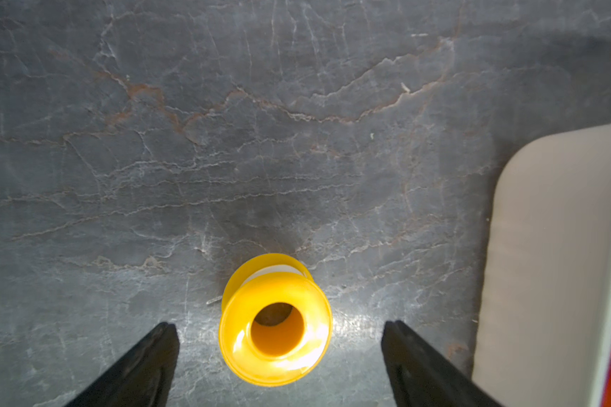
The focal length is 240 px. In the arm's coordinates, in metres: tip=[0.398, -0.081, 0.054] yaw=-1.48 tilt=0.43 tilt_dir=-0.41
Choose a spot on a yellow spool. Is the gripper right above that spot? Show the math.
Yellow spool: at (274, 335)
Going straight down, the gripper lands at: (269, 302)
Offset right in the image ≈ 0.005 m
Offset up in the image ≈ -0.026 m
Image right, in the arm's axes = (cos(yaw), sin(yaw)) = (cos(-1.48), sin(-1.48)) = (0.091, -0.996)
Image up, in the arm's axes = (-sin(yaw), cos(yaw)) = (0.996, 0.091)
Move = offset right × image right + offset up × image up = 0.005 × (0.091, -0.996) + (-0.026) × (0.996, 0.091) = (-0.025, -0.007) m
Goal = tip + move = (0.398, -0.081) + (-0.025, -0.007) = (0.373, -0.088) m
Length of the move = √((-0.025)² + (-0.007)²) = 0.026 m
Lined up (within 0.02 m)? 0.026 ≥ 0.02, so no
